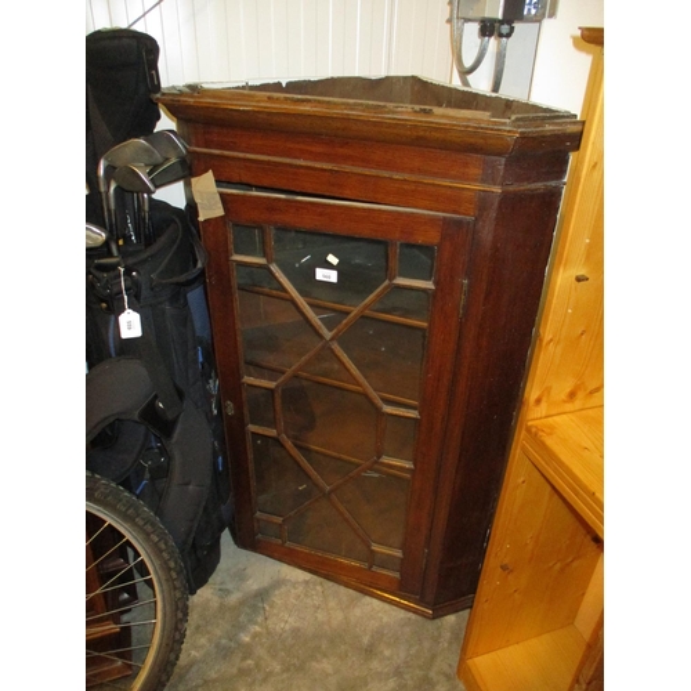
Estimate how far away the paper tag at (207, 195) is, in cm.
119.9
